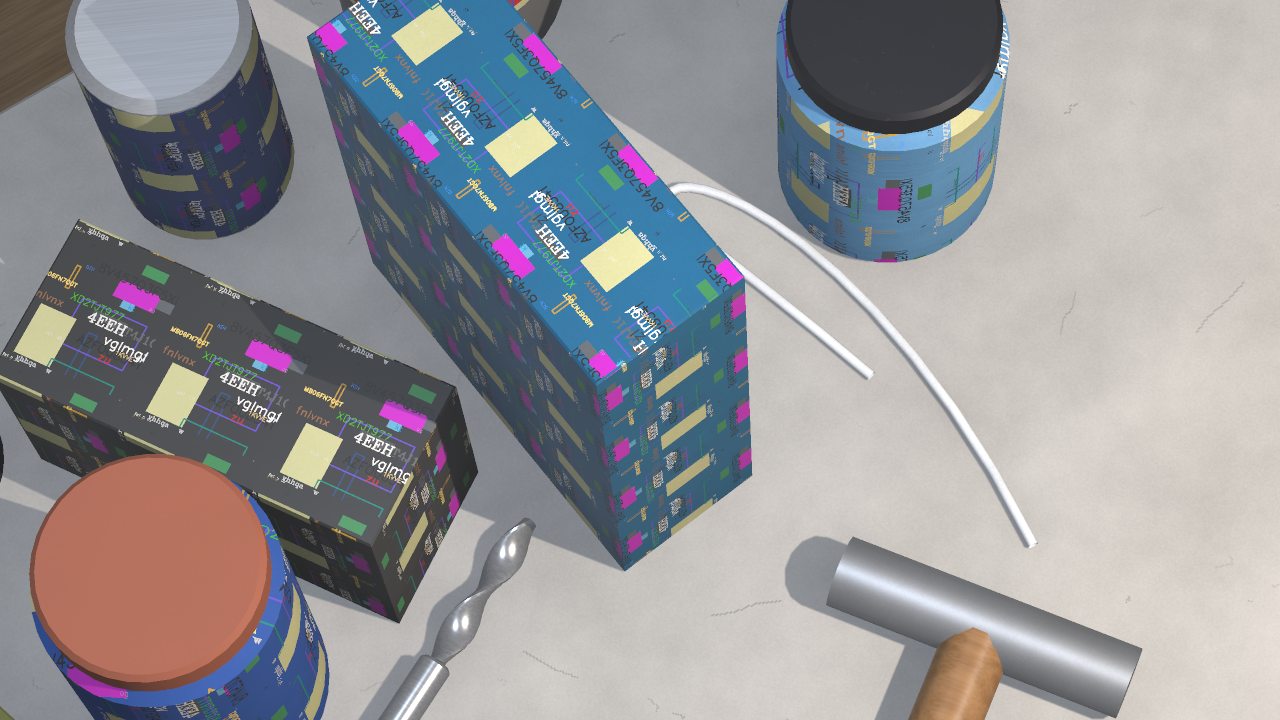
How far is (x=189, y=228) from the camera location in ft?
4.47

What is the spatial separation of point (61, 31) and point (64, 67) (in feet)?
0.13

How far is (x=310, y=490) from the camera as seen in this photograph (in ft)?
4.08

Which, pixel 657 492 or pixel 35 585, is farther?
pixel 657 492

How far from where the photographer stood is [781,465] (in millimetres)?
1337

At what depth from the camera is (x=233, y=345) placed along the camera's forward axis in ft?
4.14

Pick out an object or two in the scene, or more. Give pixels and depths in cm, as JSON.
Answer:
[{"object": "hammer", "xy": [979, 637], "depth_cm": 128.4}]

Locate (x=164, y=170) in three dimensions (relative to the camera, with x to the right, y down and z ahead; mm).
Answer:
(-171, -68, 1312)

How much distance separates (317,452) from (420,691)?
0.11m

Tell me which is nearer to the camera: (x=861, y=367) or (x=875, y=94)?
(x=875, y=94)

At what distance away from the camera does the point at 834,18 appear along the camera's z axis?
4.123 ft

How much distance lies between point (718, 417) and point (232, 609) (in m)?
0.19

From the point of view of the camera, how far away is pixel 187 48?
1.27m

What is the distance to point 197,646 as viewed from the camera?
116.8 cm

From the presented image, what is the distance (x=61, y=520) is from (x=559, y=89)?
0.21 meters

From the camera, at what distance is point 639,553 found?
51.89 inches

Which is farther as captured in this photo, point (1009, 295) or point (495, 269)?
point (1009, 295)

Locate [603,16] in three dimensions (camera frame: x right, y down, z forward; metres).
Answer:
(-0.014, -0.132, 1.403)
